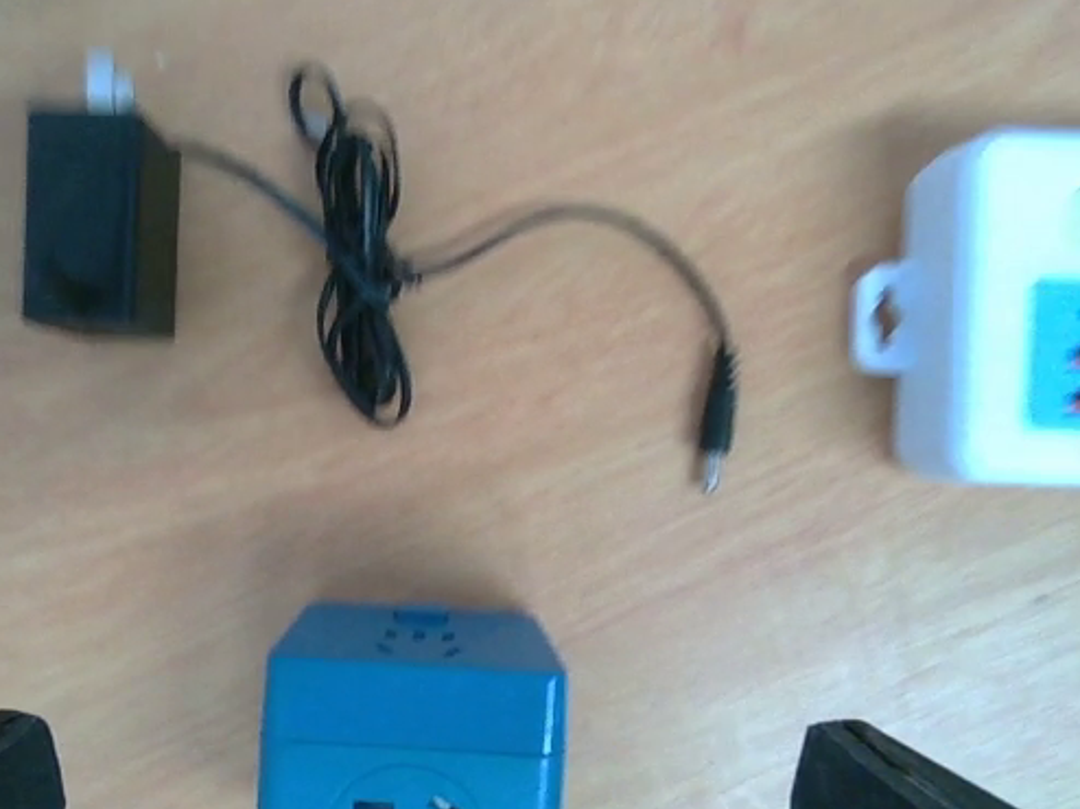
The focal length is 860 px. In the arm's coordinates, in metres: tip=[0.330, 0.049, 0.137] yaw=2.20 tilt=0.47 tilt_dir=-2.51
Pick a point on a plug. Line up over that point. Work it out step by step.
Plug: pixel (412, 755)
Spot straight below the gripper: (430, 628)
Error right in the image ≈ -0.003 m
Error up in the image ≈ -0.021 m
Image right, in the arm's axes = (cos(yaw), sin(yaw)) = (cos(2.20), sin(2.20)) = (-0.589, 0.808)
Image up, in the arm's axes = (-sin(yaw), cos(yaw)) = (-0.808, -0.589)
Move = error right * image right + error up * image up = -0.003 * (-0.589, 0.808) + (-0.021) * (-0.808, -0.589) = (0.019, 0.010) m
New position = tip + move = (0.330, 0.049) + (0.019, 0.010) = (0.349, 0.059) m
Length of the move = sqrt(0.019^2 + 0.010^2) = 0.021 m
Already lined up (within 0.02 m)? 0.021 >= 0.02, so no
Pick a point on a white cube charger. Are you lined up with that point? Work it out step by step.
White cube charger: pixel (993, 324)
Spot straight below the gripper: (430, 628)
Error right in the image ≈ 0.124 m
Error up in the image ≈ 0.067 m
Image right, in the arm's axes = (cos(yaw), sin(yaw)) = (cos(2.20), sin(2.20)) = (-0.589, 0.808)
Image up, in the arm's axes = (-sin(yaw), cos(yaw)) = (-0.808, -0.589)
Move = error right * image right + error up * image up = 0.124 * (-0.589, 0.808) + 0.067 * (-0.808, -0.589) = (-0.127, 0.061) m
New position = tip + move = (0.330, 0.049) + (-0.127, 0.061) = (0.203, 0.110) m
Length of the move = sqrt((-0.127)^2 + 0.061^2) = 0.141 m
Lined up (within 0.02 m)? 0.141 >= 0.02, so no
